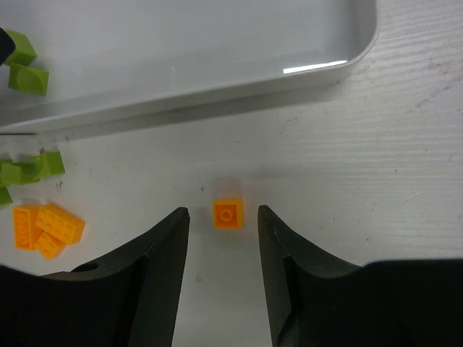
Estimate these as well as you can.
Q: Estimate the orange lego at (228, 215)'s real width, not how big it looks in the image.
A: 18 millimetres
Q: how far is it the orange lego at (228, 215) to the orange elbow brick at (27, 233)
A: 154 millimetres
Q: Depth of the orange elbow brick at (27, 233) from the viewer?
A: 206 millimetres
